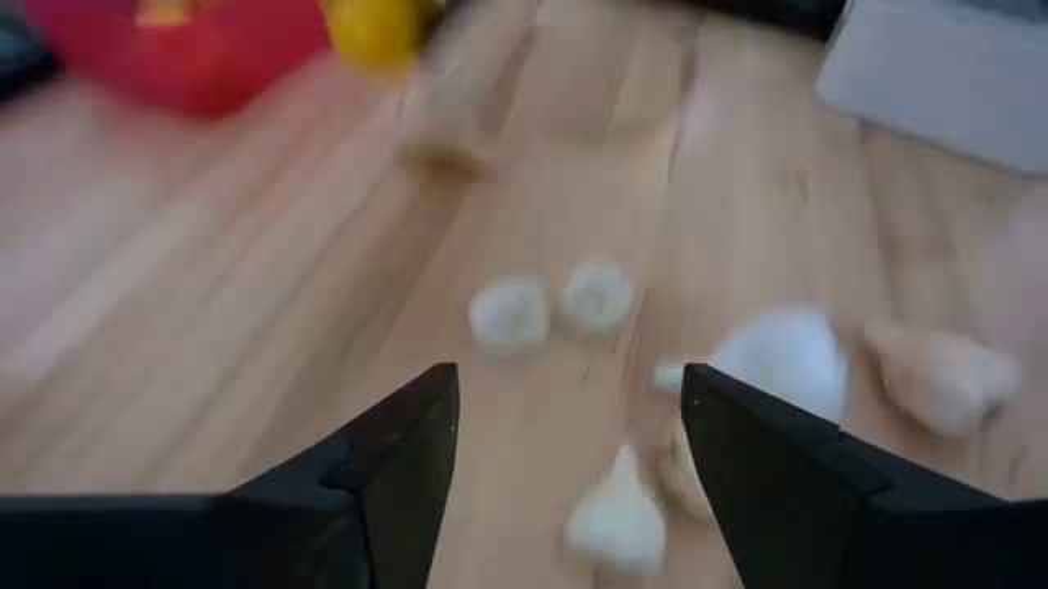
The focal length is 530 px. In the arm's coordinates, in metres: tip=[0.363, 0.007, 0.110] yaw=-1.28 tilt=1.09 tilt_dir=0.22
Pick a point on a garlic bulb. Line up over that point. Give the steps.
Garlic bulb: pixel (616, 524)
Going straight down, the gripper lands at: (510, 558)
Error right in the image ≈ 0.033 m
Error up in the image ≈ 0.006 m
Image right, in the arm's axes = (cos(yaw), sin(yaw)) = (cos(-1.28), sin(-1.28)) = (0.287, -0.958)
Image up, in the arm's axes = (-sin(yaw), cos(yaw)) = (0.958, 0.287)
Move = error right × image right + error up × image up = 0.033 × (0.287, -0.958) + 0.006 × (0.958, 0.287) = (0.015, -0.030) m
Goal = tip + move = (0.363, 0.007) + (0.015, -0.030) = (0.378, -0.023) m
Length of the move = √(0.015² + (-0.030)²) = 0.034 m
Already lined up (within 0.02 m)? 0.034 ≥ 0.02, so no
